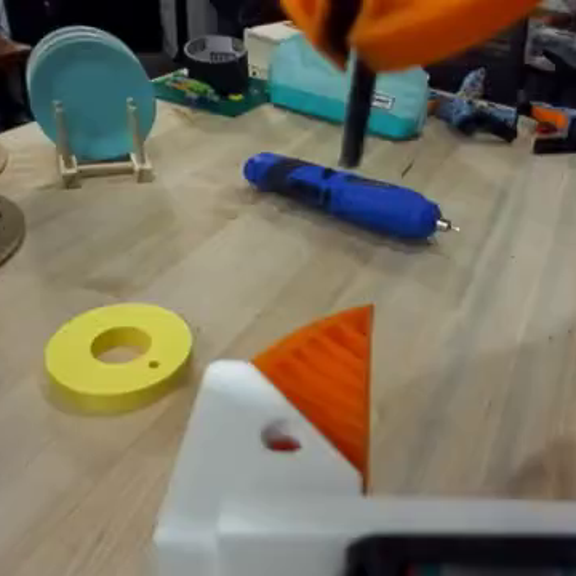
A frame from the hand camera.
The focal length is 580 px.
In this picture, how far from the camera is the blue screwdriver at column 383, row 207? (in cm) It's about 53.9 cm away.
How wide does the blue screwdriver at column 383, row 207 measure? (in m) 0.043 m, roughly.
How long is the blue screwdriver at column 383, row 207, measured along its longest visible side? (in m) 0.223 m end to end.
